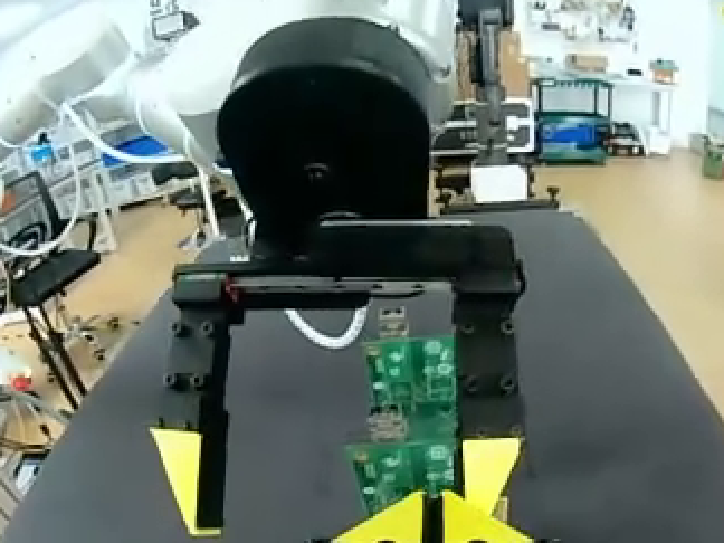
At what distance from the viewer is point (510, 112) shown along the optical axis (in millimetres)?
2966

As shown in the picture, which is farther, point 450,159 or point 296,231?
point 450,159

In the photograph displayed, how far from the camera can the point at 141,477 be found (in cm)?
37.7

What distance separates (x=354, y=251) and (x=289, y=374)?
33.9cm

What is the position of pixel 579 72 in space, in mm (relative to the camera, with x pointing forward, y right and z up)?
(3384, 1714, 1718)

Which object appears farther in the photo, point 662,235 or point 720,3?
point 720,3

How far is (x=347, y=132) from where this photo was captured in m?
0.136

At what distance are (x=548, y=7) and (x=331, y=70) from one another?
4.026 meters

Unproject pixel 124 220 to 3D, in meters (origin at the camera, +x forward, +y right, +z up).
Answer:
(4.307, -2.406, 0.563)

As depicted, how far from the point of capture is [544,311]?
510mm

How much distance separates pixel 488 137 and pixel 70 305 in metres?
2.793

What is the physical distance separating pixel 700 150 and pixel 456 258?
15.848 feet

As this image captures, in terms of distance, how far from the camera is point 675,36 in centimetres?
316.8

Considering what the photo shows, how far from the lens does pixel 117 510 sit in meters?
0.342

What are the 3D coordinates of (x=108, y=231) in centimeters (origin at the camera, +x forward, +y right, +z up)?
(356.9, -215.2, 38.7)

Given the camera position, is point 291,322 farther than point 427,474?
Yes

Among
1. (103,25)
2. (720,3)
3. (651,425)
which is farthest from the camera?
(720,3)

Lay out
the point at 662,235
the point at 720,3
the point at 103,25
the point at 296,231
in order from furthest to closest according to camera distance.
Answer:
the point at 720,3 > the point at 662,235 > the point at 103,25 > the point at 296,231

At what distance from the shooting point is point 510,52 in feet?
9.458

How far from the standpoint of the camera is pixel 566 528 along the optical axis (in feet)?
0.872

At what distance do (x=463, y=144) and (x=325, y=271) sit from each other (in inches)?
119.28

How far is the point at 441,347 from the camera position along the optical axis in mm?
250

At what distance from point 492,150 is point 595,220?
0.742m
